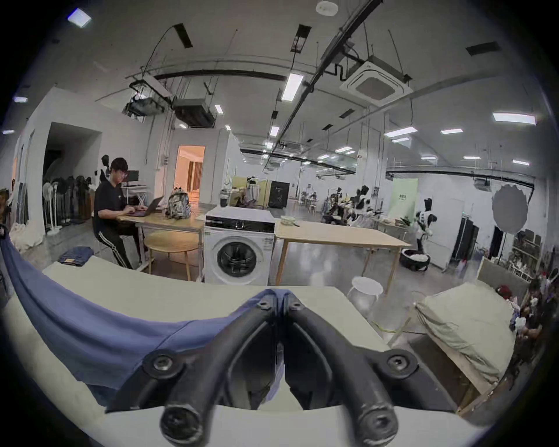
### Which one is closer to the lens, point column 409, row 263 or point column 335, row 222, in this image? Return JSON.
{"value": "point column 409, row 263"}

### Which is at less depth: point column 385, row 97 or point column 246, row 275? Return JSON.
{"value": "point column 246, row 275"}

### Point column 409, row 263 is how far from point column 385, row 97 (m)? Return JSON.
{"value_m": 3.37}

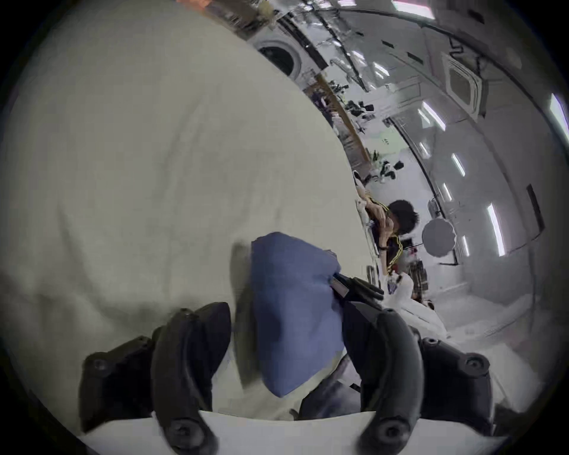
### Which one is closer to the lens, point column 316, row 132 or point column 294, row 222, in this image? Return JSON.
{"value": "point column 294, row 222"}

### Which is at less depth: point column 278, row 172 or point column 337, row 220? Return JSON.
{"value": "point column 278, row 172"}

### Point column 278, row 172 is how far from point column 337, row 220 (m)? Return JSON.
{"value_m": 0.23}

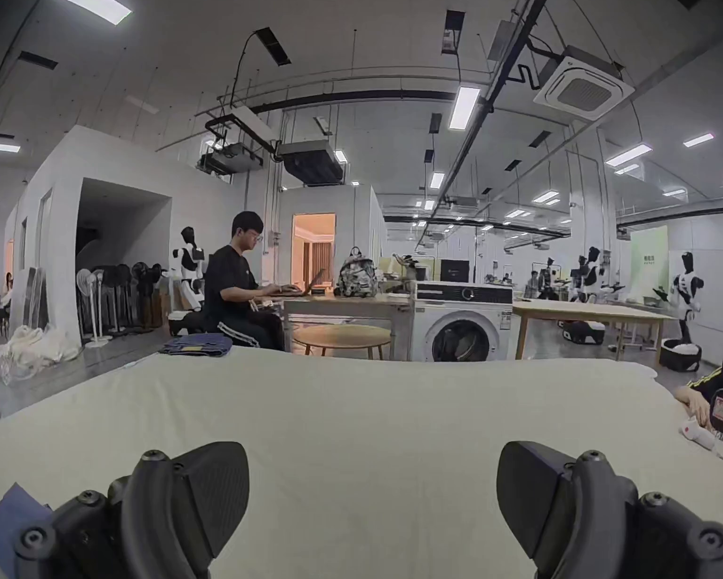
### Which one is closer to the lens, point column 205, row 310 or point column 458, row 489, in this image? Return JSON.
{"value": "point column 458, row 489"}

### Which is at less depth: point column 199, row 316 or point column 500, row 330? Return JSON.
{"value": "point column 500, row 330"}

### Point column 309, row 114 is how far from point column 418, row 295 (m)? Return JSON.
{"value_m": 6.74}

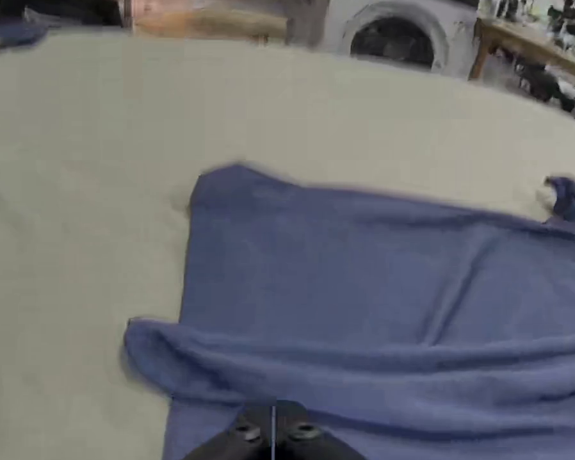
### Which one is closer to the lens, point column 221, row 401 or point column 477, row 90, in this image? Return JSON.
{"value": "point column 221, row 401"}

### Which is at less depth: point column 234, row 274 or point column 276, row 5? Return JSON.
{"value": "point column 234, row 274"}

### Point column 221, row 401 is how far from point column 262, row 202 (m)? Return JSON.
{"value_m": 0.19}

